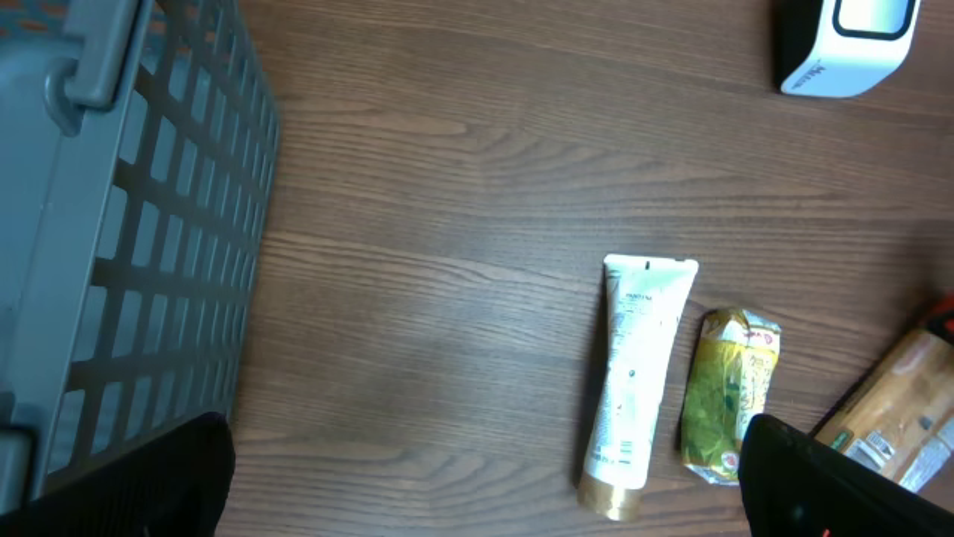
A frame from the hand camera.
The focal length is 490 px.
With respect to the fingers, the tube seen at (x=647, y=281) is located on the right.
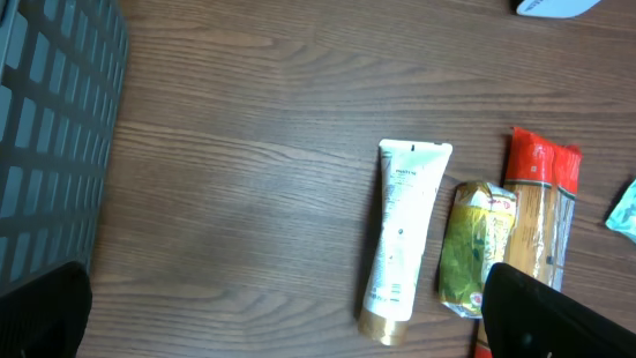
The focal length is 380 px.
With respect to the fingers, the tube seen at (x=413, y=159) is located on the right.
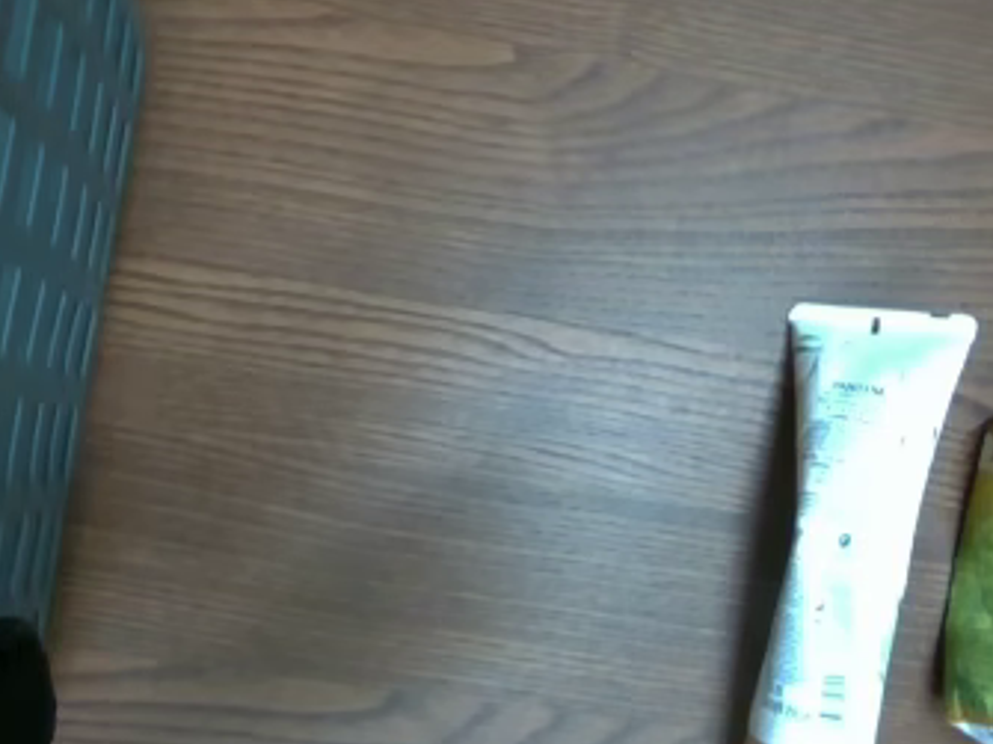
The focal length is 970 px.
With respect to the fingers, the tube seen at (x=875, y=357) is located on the right.
